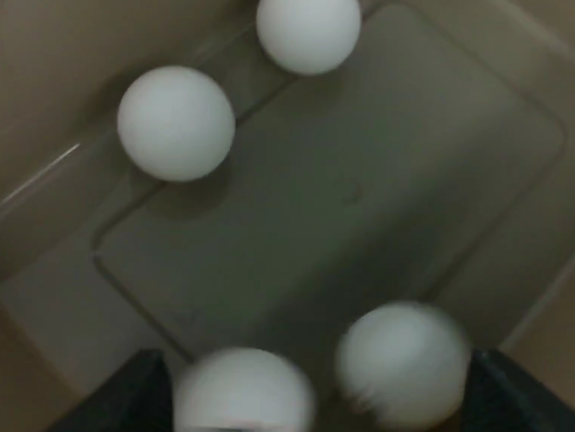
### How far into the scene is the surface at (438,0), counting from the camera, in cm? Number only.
30.4

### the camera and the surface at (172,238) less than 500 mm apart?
yes

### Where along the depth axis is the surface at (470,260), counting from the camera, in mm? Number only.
252

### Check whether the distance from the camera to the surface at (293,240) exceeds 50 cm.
no

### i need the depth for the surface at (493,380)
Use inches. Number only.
3.9

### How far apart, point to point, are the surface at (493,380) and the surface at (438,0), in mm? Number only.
240

